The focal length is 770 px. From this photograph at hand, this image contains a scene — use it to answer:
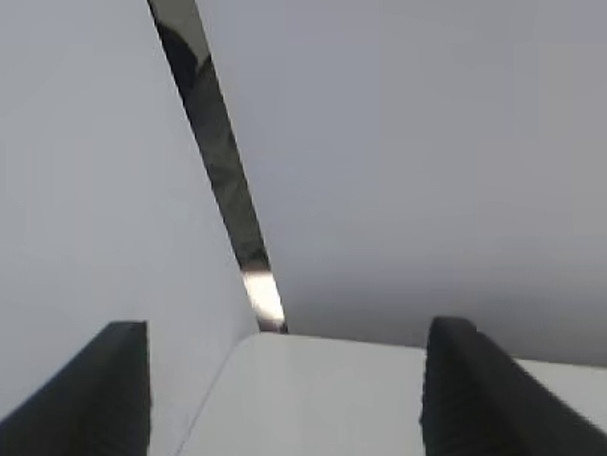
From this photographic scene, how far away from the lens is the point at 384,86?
2.031 ft

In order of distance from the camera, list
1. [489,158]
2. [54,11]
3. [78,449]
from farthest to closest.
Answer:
1. [489,158]
2. [54,11]
3. [78,449]

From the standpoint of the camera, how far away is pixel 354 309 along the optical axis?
80.2cm

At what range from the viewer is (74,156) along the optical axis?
0.531 metres

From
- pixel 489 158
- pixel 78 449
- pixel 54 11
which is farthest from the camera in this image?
pixel 489 158

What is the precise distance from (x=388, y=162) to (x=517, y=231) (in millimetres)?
126

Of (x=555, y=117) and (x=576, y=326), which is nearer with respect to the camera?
(x=555, y=117)

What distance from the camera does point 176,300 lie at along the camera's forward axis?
67.1 cm

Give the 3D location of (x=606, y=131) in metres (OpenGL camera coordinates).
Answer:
(0.228, 0.073, -0.586)

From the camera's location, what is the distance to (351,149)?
0.670m

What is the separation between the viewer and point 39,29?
1.617 ft

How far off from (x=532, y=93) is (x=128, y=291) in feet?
1.129

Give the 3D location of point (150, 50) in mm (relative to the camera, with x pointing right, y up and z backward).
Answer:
(-124, 144, -621)

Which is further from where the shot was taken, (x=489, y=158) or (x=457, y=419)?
(x=489, y=158)

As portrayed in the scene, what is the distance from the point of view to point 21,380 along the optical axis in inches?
19.42

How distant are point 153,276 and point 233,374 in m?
0.113

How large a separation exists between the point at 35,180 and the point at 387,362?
320 mm

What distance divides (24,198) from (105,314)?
0.406 ft

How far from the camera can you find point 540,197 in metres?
0.644

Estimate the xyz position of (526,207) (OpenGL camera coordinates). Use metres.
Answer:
(0.187, 0.017, -0.654)

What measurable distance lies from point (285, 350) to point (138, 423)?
1.889 feet

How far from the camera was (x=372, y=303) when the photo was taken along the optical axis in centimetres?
78.6

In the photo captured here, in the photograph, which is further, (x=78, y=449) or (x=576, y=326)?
(x=576, y=326)
